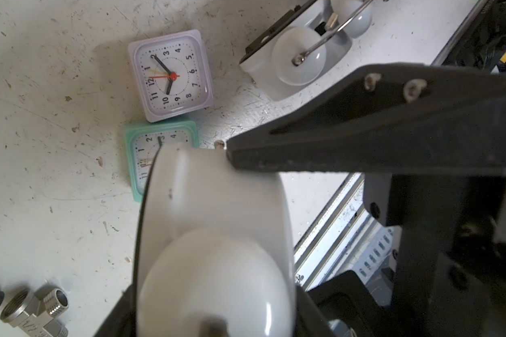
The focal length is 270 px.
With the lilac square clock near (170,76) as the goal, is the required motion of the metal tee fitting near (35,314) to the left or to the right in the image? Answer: right
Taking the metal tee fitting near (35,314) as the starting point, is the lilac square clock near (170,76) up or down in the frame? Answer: up
